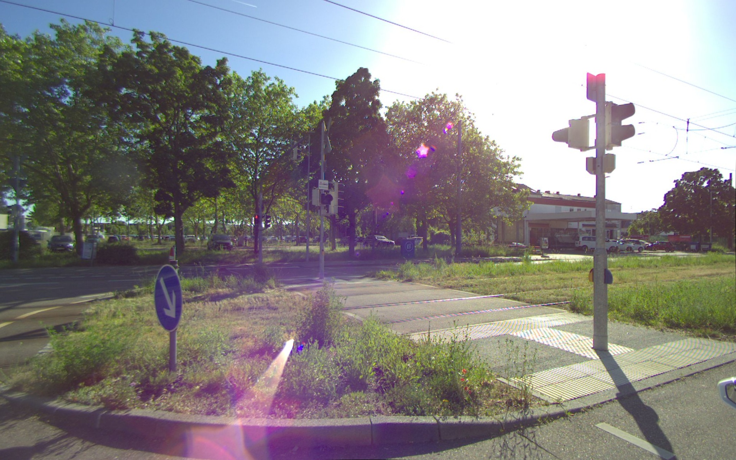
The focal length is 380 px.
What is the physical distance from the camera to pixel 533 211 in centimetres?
5756

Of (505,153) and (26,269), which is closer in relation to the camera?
(26,269)

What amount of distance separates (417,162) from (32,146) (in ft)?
93.1

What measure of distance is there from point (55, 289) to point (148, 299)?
4178 millimetres

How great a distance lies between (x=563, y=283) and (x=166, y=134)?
74.9ft

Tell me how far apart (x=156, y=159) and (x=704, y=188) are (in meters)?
73.8

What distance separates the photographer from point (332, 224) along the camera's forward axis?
38.4 m

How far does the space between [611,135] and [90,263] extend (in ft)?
79.9

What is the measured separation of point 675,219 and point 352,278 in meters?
67.7

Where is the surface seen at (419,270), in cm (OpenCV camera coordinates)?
(183, 138, 1418)

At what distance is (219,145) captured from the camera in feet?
77.3

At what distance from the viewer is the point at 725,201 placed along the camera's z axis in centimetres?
5855

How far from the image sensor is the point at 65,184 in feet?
81.9

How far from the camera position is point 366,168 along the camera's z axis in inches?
1011

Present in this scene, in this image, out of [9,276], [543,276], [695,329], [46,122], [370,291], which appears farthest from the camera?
[46,122]

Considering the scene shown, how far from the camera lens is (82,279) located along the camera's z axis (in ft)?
45.1

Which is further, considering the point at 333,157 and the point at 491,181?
the point at 491,181

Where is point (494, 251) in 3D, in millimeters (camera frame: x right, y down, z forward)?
(11674, 1696, 35662)

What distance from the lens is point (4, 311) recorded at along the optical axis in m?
7.19

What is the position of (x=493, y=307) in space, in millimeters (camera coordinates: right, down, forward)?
(2565, 1490, 7854)

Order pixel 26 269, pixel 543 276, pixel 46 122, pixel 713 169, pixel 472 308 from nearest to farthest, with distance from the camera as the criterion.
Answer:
pixel 472 308
pixel 543 276
pixel 26 269
pixel 46 122
pixel 713 169

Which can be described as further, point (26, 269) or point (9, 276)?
point (26, 269)

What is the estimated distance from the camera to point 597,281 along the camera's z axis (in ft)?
16.1
